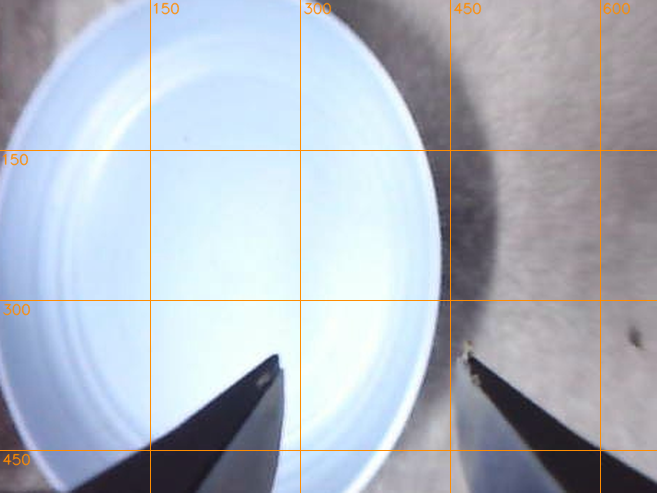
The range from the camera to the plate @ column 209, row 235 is 0.248 m.
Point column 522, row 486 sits 0.092 m from the camera.
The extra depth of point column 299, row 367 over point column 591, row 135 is 0.046 m.
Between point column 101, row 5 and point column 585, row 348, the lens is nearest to point column 585, row 348.
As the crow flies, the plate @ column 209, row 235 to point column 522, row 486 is 0.177 m.
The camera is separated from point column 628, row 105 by 0.173 m.
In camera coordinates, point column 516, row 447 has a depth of 0.094 m.
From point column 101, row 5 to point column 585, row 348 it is 0.241 m.
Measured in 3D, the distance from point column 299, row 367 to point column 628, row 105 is 0.132 m.
